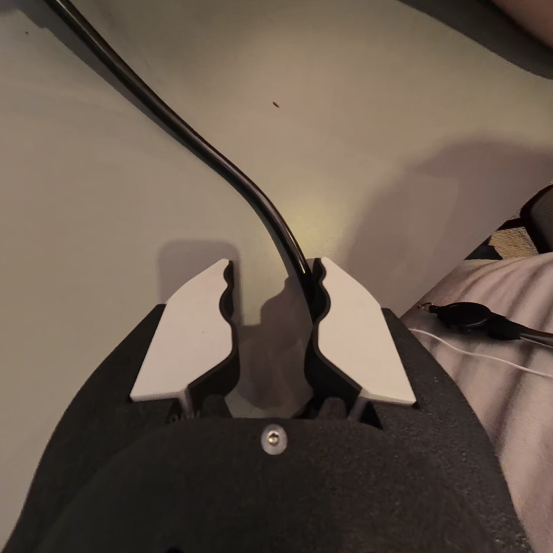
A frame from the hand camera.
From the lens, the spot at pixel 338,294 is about 3.9 inches away.
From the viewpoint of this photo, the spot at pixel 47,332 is 5.6 inches away.
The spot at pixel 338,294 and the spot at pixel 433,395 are 1.8 inches apart.
